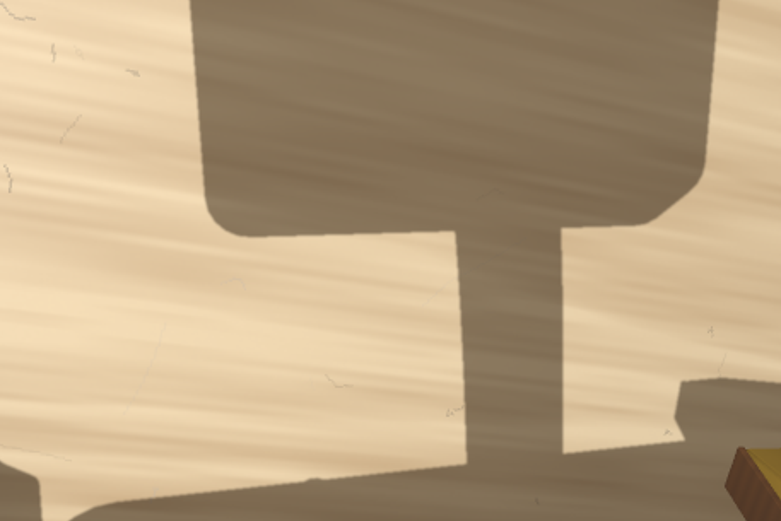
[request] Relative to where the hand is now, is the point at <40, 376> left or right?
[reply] I'd say left.
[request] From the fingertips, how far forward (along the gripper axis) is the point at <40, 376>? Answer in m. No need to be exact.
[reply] Looks like 0.01 m.
